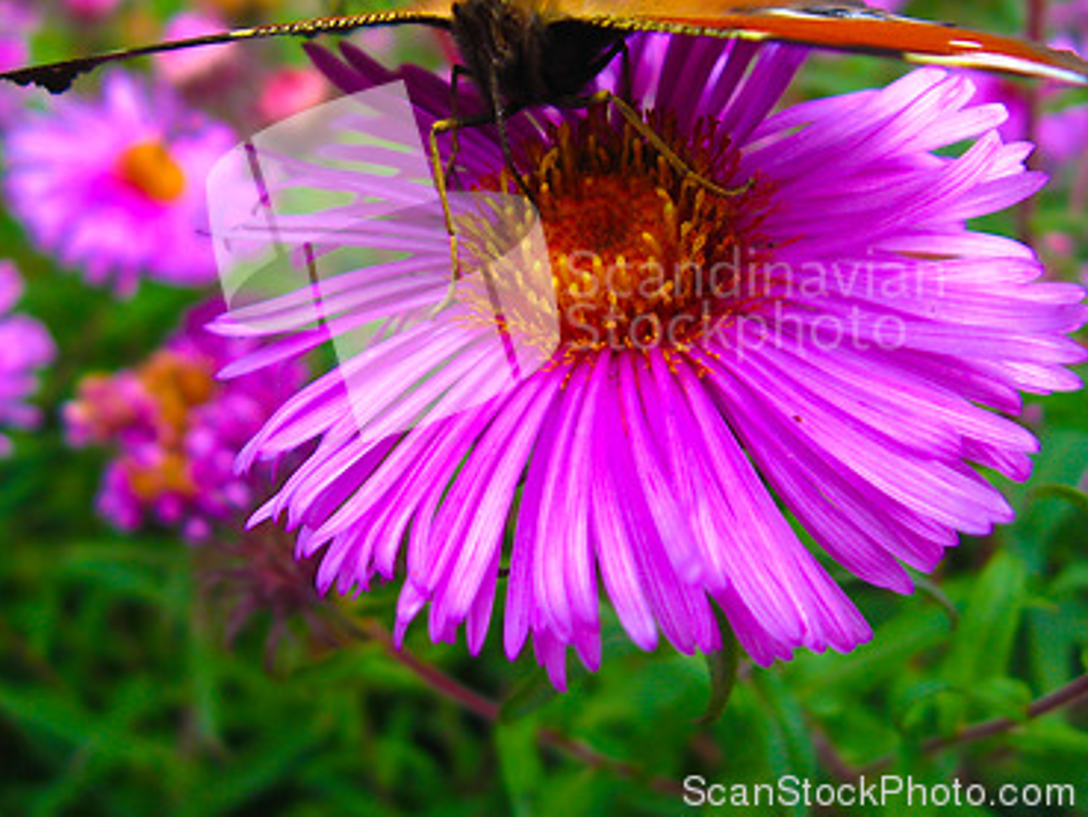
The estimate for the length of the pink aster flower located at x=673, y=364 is 0.039 m.
